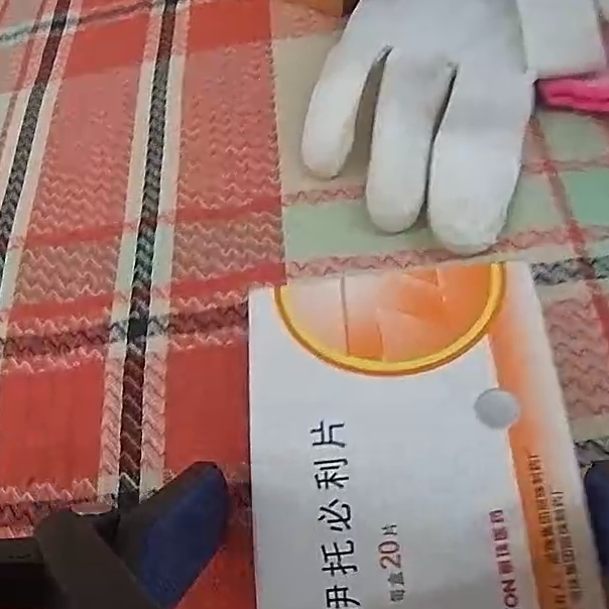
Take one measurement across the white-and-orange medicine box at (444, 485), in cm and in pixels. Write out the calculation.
Actual span ≈ 6.5 cm
Edge pixels: (253, 495), (580, 479)
Apparent span = √((580 - 253)² + (495 - 479)²) = 327 px
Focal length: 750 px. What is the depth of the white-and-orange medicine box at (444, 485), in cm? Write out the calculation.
Distance from the camera = focal length × actual span / apparent span = 750 × 6.5 / 327 = 14.9 cm
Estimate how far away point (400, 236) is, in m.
0.206
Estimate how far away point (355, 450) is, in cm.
14.7
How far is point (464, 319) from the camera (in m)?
0.164
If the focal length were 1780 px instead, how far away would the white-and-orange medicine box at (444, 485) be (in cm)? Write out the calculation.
Distance from the camera = focal length × actual span / apparent span = 1780 × 6.5 / 327 = 35.4 cm
